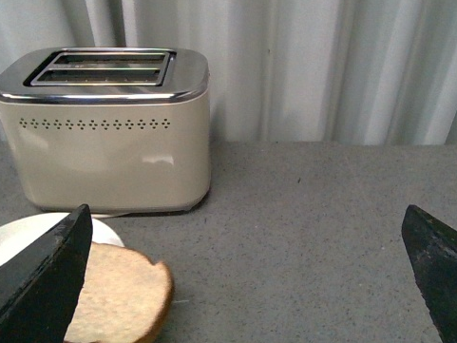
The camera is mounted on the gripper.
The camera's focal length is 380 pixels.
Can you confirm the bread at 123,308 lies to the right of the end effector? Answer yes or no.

No.

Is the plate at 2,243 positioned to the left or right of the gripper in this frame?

Left.

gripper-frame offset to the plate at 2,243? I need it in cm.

Left by 25.3cm, then down by 26.9cm, then forward by 24.0cm.

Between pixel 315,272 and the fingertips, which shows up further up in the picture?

The fingertips.

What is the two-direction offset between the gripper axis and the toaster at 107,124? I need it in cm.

Left by 12.1cm, then down by 13.6cm.

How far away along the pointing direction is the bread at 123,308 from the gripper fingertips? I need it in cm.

~12.1cm.

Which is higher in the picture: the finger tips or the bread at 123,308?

The finger tips.

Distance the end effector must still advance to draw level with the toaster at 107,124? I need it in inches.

~11.4in.

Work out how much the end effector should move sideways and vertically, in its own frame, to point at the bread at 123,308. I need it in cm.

Left by 7.9cm, then down by 21.6cm.

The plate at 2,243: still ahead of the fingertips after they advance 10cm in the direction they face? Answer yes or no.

Yes.

